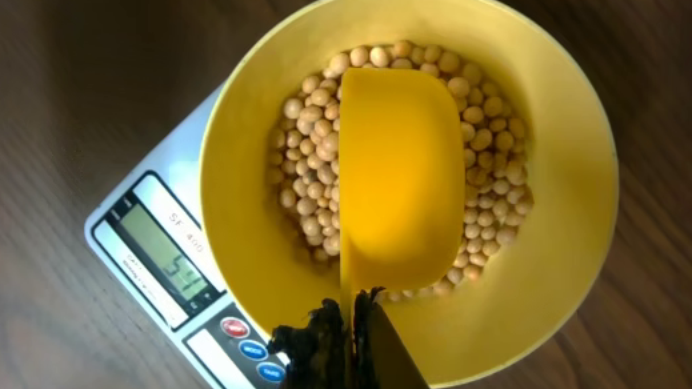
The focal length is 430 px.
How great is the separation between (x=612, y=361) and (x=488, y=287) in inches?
4.28

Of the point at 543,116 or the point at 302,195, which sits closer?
the point at 543,116

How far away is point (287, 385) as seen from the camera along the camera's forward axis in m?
0.07

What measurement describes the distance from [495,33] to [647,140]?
0.385ft

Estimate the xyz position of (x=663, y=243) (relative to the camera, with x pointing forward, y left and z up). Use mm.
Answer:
(199, -145, -22)

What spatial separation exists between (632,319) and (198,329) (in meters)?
0.21

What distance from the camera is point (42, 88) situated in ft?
0.71

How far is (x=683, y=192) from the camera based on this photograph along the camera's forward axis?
0.637ft

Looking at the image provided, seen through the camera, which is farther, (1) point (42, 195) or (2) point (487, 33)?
(1) point (42, 195)

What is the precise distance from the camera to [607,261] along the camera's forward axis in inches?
8.03

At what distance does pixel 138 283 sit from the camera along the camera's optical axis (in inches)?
8.52

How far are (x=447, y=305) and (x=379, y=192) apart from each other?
0.253 ft

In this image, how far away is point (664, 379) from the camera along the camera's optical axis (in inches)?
8.36

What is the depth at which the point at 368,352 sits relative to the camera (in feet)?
0.23

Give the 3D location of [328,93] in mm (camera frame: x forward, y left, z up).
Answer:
(152, 6, 35)

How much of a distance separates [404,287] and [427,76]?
0.182ft

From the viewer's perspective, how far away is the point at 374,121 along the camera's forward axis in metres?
0.10

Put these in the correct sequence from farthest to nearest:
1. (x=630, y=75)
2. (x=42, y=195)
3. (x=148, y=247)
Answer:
(x=42, y=195) > (x=148, y=247) > (x=630, y=75)

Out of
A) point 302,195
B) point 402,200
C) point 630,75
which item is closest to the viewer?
point 402,200

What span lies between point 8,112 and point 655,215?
324 mm

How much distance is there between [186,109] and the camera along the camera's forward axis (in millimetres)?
212

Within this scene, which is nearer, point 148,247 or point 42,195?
point 148,247

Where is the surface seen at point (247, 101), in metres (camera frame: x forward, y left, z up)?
(0.134, 0.031, 0.029)
